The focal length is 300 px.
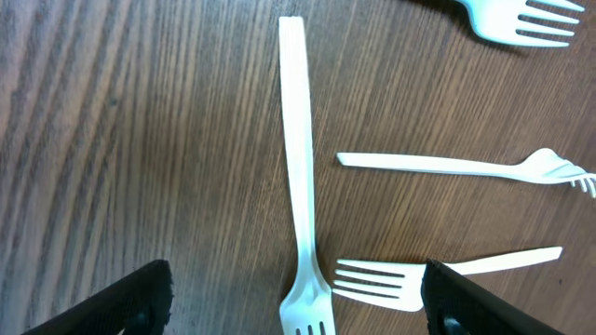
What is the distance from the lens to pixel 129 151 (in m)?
0.107

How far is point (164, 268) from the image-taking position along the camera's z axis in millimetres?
91

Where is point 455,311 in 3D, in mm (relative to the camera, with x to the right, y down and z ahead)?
(40, 36, 76)

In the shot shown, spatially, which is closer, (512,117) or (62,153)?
(62,153)

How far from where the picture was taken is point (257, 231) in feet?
0.435

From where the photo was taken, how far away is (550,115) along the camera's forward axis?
0.574 feet

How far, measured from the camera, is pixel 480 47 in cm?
14.4

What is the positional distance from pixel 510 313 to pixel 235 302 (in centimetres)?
11.1

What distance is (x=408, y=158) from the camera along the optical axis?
14.7cm

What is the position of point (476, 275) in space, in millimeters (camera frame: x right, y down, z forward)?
(115, 70, 194)

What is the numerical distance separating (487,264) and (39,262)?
8.98 inches

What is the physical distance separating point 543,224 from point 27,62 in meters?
0.282

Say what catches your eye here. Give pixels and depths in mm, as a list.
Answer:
- long fork (300, 159): 127 mm

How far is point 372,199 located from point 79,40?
0.429 ft

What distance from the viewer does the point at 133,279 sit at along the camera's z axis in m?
0.077

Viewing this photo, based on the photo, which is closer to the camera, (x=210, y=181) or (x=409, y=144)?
(x=210, y=181)

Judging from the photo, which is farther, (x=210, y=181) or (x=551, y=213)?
(x=551, y=213)

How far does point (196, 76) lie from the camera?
0.107m
